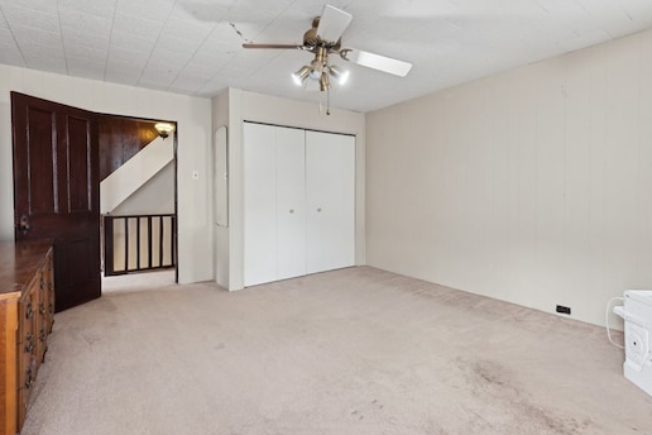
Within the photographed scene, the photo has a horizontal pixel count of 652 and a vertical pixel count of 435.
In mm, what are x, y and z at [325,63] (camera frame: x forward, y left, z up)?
(2387, 7, 1067)

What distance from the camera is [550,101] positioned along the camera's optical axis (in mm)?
3402

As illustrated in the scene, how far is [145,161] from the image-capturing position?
575cm

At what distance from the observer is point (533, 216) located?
361 cm

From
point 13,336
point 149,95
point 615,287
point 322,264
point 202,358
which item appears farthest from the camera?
point 322,264

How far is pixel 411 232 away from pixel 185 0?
3.77 m

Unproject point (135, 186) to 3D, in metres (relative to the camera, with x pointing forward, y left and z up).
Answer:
(5.69, 3.12, 0.52)

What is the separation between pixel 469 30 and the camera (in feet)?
8.95

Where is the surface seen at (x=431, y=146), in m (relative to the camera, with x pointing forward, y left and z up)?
(4.55, -1.36, 0.93)

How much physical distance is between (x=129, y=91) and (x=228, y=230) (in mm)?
2016

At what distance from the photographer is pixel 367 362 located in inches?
100

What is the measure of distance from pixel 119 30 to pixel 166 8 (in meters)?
0.61

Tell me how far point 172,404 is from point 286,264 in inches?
112

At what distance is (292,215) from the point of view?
486 cm

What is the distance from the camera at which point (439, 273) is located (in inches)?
179

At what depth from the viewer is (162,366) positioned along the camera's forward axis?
2.46 meters

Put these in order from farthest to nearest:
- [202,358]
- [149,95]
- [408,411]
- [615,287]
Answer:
[149,95] → [615,287] → [202,358] → [408,411]

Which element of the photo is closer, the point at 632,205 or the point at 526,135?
the point at 632,205

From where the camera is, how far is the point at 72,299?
11.9 ft

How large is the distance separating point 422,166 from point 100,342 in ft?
13.0

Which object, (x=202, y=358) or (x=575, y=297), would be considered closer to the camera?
(x=202, y=358)

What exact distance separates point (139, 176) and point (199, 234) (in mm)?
1992

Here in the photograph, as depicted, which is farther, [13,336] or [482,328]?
[482,328]
